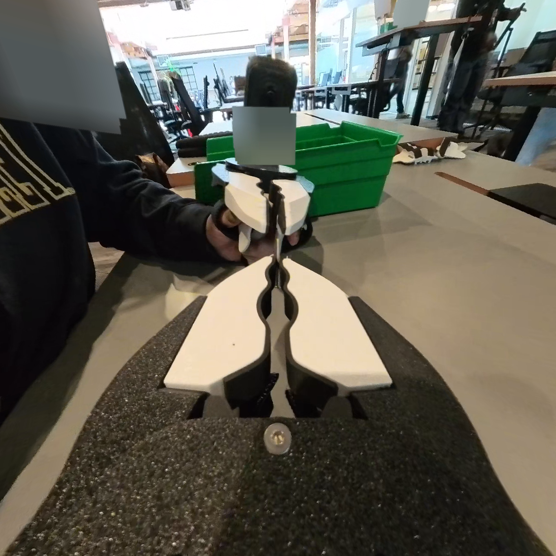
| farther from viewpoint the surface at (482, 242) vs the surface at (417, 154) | The surface at (417, 154) |
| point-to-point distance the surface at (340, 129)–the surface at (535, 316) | 45 cm |
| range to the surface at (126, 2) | 467 cm |
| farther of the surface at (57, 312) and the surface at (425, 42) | The surface at (425, 42) |
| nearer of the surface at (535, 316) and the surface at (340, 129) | The surface at (535, 316) |
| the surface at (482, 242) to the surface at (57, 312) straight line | 46 cm |
